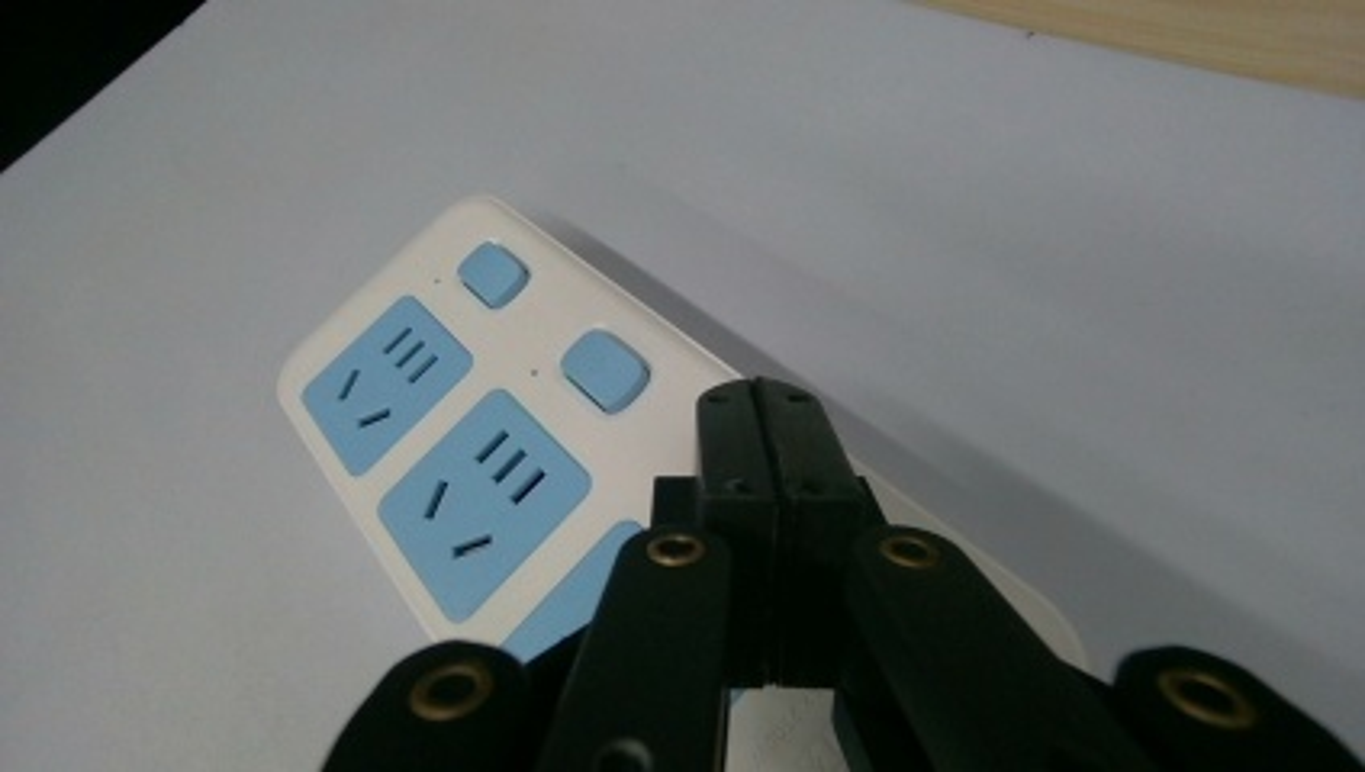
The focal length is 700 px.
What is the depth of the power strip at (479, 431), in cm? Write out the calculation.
True span ≈ 7.1 cm
Edges: (383, 564), (596, 270)
Span in pixels = sqrt((596 - 383)^2 + (564 - 270)^2) = 363 px
Distance from the camera = focal length * true span / span in pixels = 700 * 7.1 / 363 = 13.7 cm
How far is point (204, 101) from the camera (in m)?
0.322
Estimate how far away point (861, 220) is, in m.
0.168
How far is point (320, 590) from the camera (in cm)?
16.8
